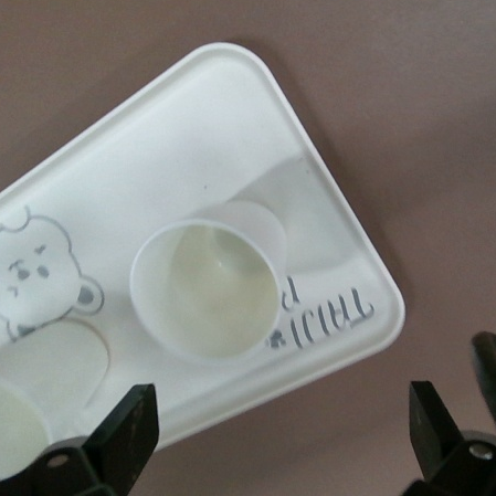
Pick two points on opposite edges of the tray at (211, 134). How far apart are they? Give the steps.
Actual size ≈ 22.6 cm
Edges: (75, 138), (237, 412)
Apparent size = √((237 − 75)² + (412 − 138)²) = 318 px
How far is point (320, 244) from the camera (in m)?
0.284
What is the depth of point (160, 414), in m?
0.340
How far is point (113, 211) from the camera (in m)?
0.292
